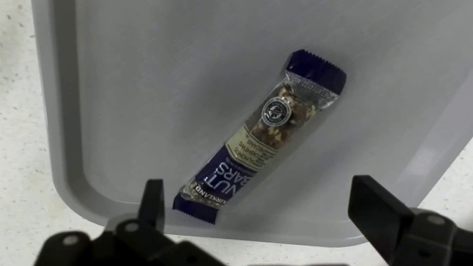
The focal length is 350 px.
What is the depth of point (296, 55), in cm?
22.4
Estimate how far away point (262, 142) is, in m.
0.25
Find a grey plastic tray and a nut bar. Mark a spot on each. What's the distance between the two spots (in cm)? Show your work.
Grey plastic tray: pixel (164, 54), depth: about 22.6 cm
Nut bar: pixel (310, 87), depth: about 22.8 cm
Offset across the image: about 9.8 cm
Depth offset = 22.8 - 22.6 = 0.2 cm
Distance = sqrt(offset across the image^2 + depth offset^2) = sqrt(9.8^2 + 0.2^2) = 9.8 cm
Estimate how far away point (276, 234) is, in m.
0.32
